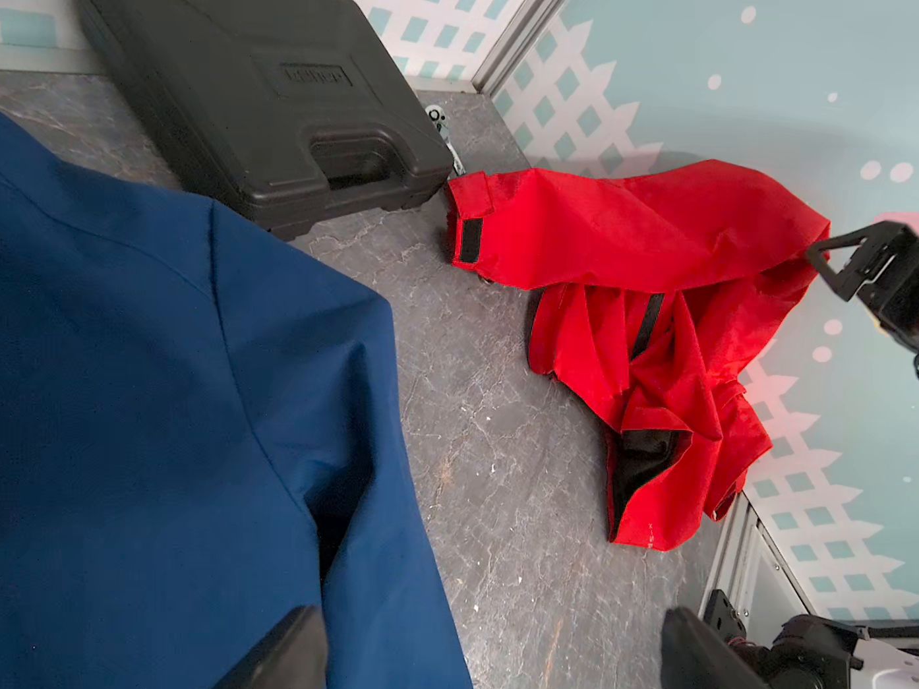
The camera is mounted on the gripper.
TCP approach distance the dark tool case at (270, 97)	320 mm
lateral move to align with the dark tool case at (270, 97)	left: 162 mm
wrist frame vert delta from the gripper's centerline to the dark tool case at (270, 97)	up: 118 mm
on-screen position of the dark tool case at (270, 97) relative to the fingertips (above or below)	above
